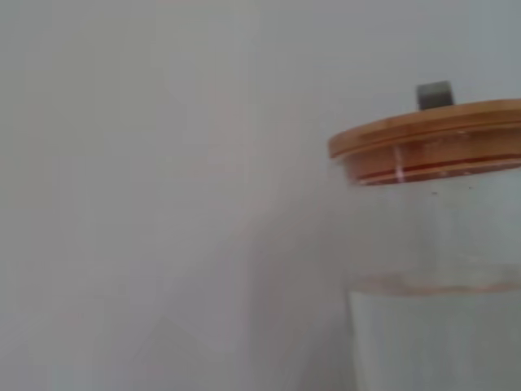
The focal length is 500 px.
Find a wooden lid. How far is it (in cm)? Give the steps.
Location: (473, 138)
Edges: (423, 110), (431, 177)
Size in pixels = √((431 − 423)² + (177 − 110)²) = 67 px
True size ≈ 3.8 cm
Depth = focal length × true size / size in pixels = 500 × 3.8 / 67 = 28.4 cm
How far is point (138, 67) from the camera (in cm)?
42.8
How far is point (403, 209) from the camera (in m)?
0.30
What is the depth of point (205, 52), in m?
0.43
